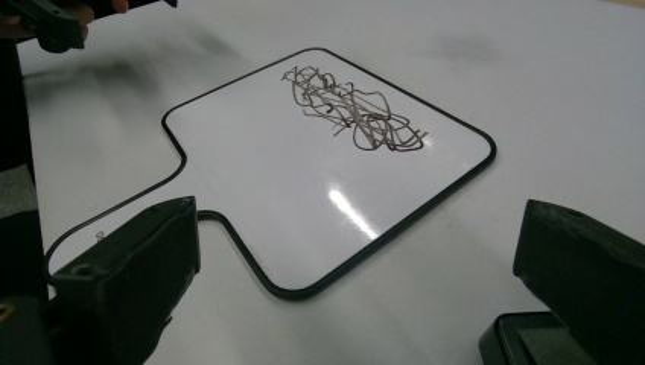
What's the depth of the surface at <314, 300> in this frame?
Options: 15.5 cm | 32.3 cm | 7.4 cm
15.5 cm
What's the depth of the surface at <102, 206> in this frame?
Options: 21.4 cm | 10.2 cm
21.4 cm
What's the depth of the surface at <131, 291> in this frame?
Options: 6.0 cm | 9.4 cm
6.0 cm
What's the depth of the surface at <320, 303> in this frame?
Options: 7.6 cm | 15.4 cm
15.4 cm
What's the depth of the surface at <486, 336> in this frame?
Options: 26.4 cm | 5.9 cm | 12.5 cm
12.5 cm
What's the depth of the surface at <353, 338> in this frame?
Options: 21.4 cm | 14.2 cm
14.2 cm
